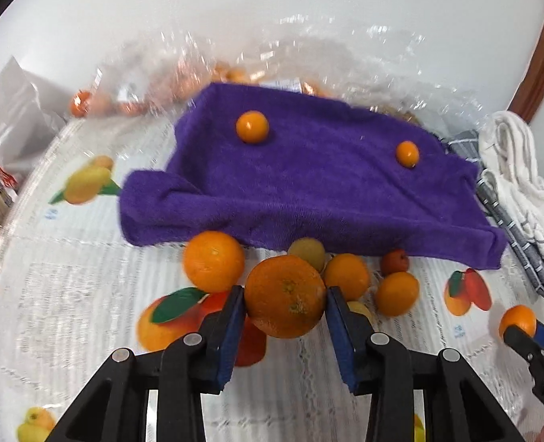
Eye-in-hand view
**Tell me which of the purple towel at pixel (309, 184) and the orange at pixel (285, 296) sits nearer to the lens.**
The orange

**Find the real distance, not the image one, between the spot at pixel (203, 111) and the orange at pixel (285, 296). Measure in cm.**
Approx. 20.5 centimeters

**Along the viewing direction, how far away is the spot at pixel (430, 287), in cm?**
Approx. 18.1 centimeters

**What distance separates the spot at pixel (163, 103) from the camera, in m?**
Approx. 0.259 meters

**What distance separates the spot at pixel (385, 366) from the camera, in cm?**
Approx. 5.9 centimeters

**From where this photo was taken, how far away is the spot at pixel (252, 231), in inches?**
Approx. 6.6 inches

